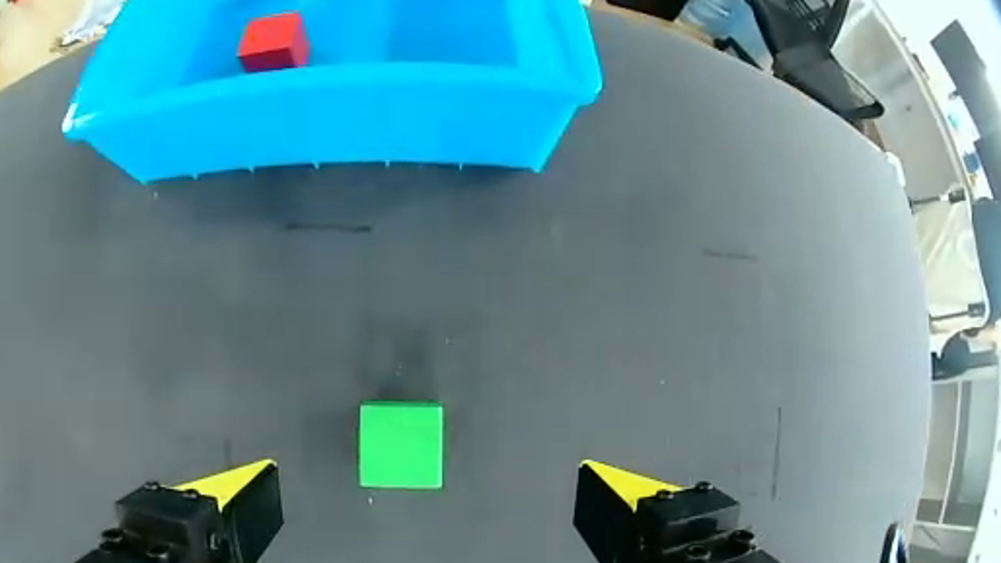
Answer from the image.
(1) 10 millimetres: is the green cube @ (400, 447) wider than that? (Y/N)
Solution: Y
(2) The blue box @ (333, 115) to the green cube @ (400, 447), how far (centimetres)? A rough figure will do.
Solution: I get 12 centimetres.
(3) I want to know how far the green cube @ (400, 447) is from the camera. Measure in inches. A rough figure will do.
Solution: Roughly 5 inches.
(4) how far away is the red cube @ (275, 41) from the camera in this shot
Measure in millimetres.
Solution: 153 millimetres, roughly.
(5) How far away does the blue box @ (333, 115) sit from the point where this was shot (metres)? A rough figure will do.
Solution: It's about 0.14 metres away.
